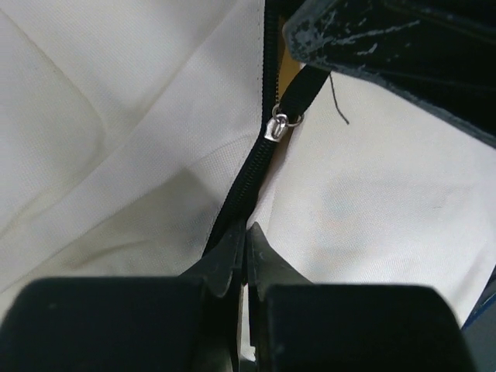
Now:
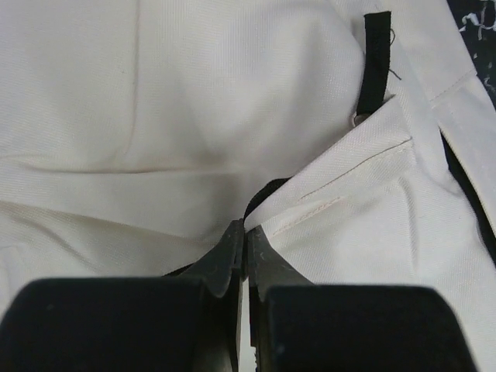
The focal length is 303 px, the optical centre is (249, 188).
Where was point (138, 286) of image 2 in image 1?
on the gripper
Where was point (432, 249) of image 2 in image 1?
hidden
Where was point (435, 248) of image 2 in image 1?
hidden
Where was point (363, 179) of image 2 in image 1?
hidden
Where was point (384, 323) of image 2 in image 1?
on the gripper
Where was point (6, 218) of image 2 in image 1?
out of view
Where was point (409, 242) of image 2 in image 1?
hidden
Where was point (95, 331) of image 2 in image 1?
on the gripper
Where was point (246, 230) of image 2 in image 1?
on the gripper
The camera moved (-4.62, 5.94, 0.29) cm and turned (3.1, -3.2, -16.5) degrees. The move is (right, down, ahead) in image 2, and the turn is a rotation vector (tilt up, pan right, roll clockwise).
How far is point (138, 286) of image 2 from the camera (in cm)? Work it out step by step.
Match in image 1: it moves with the camera, so can't triangulate
Depth by eye ≈ 3.4 cm
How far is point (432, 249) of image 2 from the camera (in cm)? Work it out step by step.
Match in image 1: hidden, so can't triangulate
Depth by eye ≈ 17.8 cm
